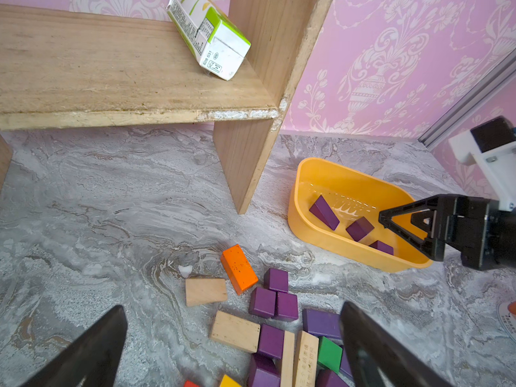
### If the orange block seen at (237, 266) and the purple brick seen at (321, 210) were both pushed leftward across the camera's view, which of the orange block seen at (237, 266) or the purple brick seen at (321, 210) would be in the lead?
the orange block

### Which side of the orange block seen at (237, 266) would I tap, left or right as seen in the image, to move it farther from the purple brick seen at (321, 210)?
right

